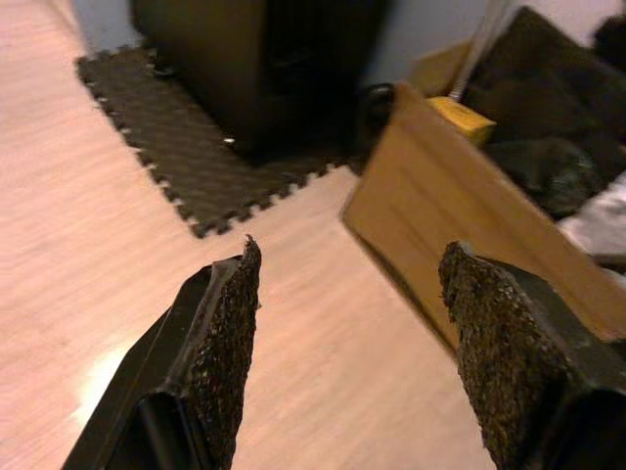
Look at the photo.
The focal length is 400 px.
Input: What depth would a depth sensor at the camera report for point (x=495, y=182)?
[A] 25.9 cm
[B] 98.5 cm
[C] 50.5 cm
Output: [C]
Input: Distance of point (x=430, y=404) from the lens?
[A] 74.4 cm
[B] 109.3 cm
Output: [A]
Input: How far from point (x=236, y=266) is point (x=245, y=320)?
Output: 1.3 cm
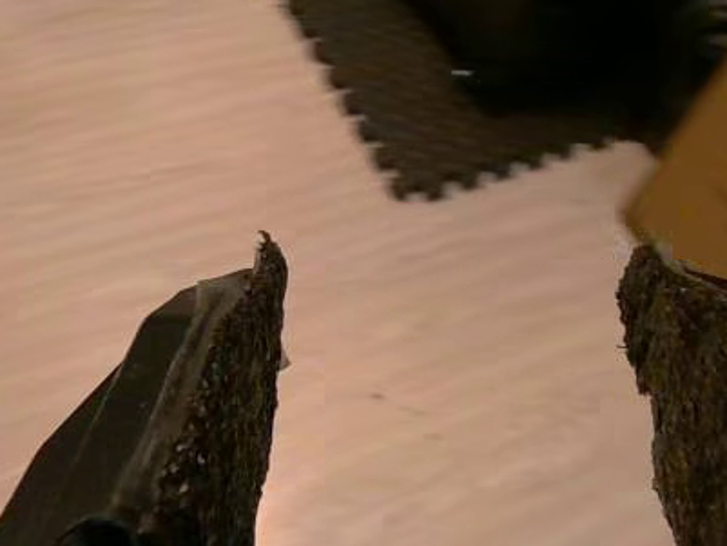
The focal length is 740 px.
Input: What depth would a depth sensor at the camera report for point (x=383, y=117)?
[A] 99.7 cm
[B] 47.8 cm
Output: [A]
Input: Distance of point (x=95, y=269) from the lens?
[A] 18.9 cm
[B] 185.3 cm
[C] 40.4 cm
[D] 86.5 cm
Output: [D]
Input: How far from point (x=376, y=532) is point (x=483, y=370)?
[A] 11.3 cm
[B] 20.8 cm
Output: [B]
